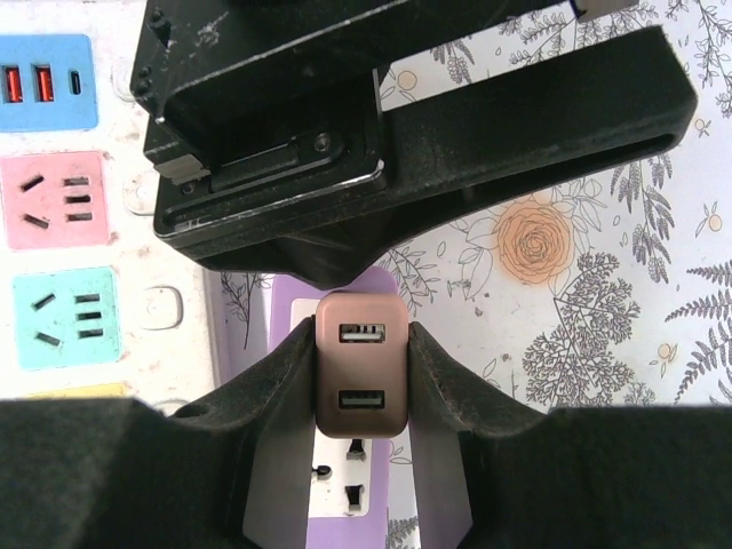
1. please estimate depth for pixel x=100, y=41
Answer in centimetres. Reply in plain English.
The camera is 16.1 centimeters from pixel x=100, y=41.
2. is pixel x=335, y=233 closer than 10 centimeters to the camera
Nope
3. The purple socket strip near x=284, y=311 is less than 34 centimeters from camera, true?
Yep
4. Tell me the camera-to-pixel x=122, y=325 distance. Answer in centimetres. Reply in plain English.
Close to 16.1 centimeters.
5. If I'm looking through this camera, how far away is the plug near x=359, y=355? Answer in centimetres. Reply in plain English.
12.2 centimeters, roughly.
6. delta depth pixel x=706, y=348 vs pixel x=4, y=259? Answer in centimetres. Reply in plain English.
7.9 centimeters.
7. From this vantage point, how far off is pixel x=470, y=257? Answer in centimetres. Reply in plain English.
21.4 centimeters or so.
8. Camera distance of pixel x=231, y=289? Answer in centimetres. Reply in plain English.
Estimated at 19.6 centimeters.
